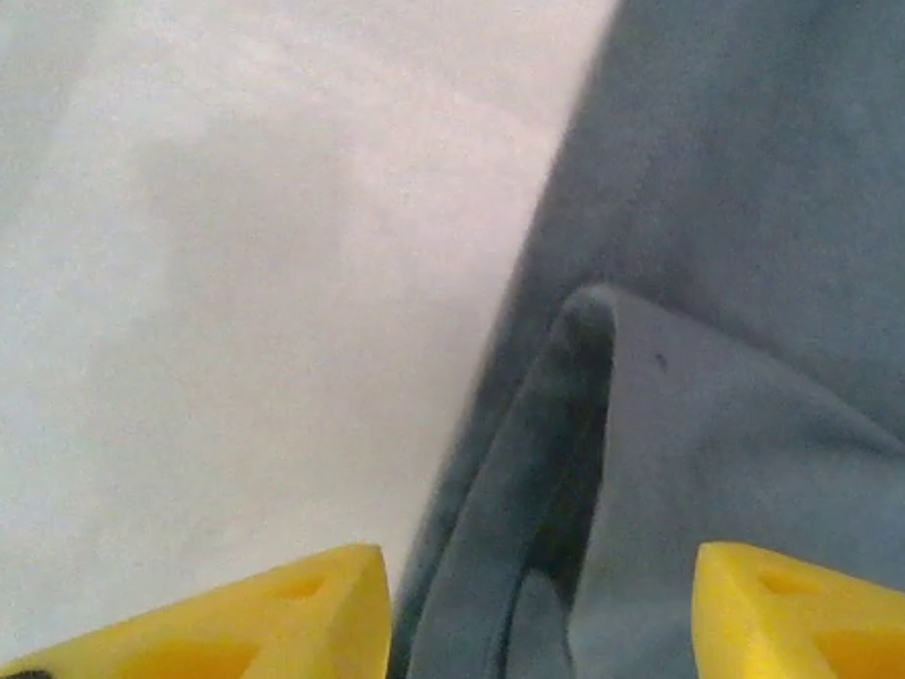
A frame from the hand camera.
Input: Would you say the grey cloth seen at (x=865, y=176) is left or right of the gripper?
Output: Right.
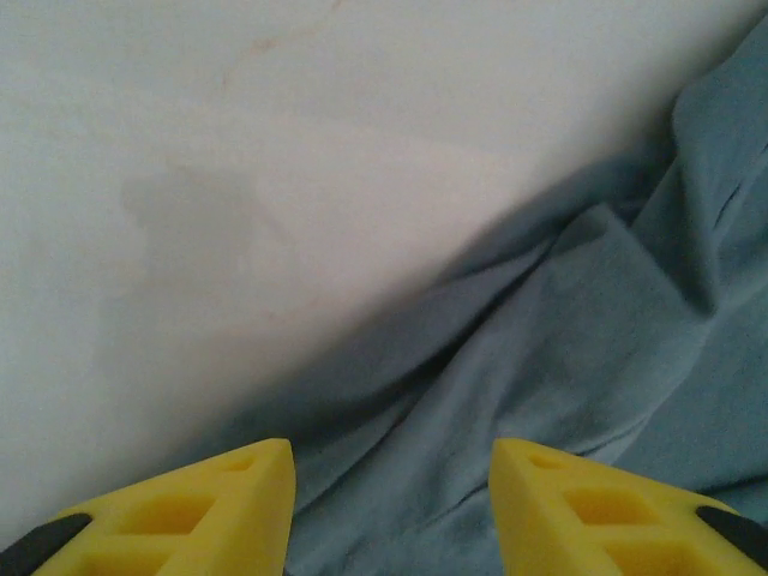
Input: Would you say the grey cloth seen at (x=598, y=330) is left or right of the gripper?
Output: Right.
